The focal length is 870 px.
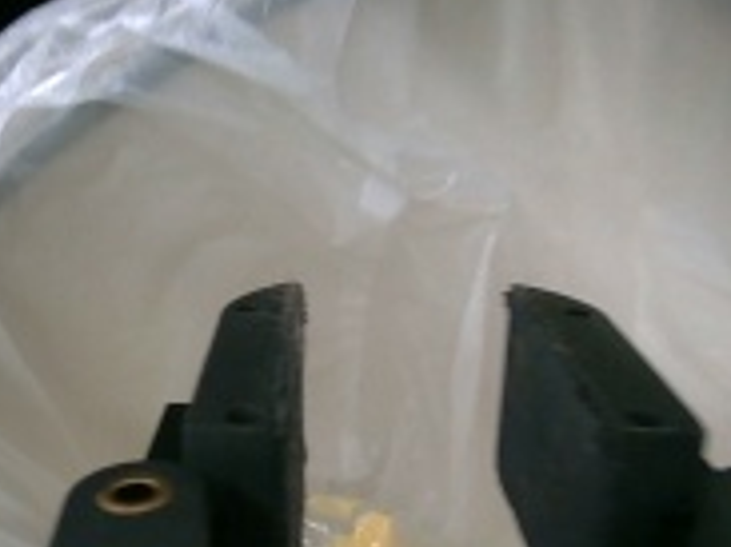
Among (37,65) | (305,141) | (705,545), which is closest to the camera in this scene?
(705,545)

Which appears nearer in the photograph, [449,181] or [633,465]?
[633,465]

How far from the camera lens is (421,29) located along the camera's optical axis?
9.23 inches

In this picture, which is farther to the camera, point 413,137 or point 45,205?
point 413,137

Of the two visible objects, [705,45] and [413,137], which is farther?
[413,137]

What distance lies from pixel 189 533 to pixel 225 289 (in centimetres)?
18.7

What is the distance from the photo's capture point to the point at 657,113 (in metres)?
0.223

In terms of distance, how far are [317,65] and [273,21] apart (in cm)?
1.6

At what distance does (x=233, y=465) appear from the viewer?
76 millimetres

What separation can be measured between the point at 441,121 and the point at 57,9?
103 mm

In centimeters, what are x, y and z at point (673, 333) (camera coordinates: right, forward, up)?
(8.5, 24.3, -1.7)

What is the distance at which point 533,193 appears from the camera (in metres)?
0.253

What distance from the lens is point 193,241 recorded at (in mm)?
236

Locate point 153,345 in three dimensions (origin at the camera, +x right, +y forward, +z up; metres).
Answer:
(-0.059, 0.240, -0.020)

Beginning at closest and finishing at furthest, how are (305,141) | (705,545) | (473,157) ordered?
(705,545) → (305,141) → (473,157)

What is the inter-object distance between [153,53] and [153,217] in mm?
43

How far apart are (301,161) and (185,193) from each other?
3.2 centimetres

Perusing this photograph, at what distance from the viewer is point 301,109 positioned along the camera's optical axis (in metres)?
0.224

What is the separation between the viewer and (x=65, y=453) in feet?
0.662

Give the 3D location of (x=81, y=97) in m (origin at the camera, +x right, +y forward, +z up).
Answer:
(-0.063, 0.194, 0.039)

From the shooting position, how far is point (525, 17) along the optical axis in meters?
0.237

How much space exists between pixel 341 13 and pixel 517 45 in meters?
0.051

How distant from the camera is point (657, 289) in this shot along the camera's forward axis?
0.797 ft
